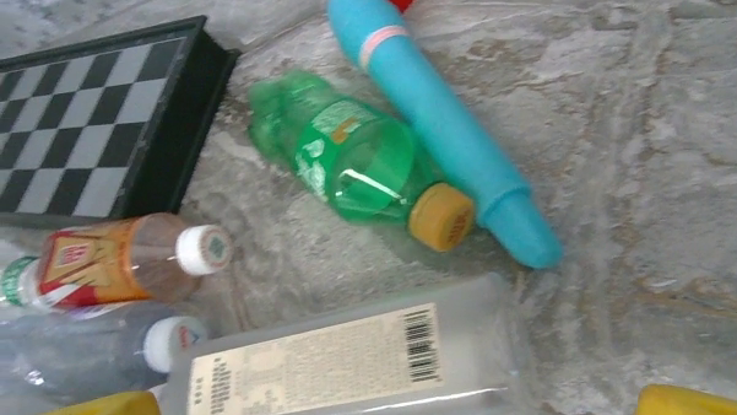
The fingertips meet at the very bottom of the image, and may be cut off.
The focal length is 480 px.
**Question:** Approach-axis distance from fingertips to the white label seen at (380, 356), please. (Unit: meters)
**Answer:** About 0.082 metres.

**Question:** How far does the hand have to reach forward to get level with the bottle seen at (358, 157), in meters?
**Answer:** About 0.160 metres.

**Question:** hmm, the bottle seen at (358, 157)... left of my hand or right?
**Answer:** Left.

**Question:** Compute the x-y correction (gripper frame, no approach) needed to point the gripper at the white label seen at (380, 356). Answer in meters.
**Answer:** 0.006 metres left, then 0.055 metres down.

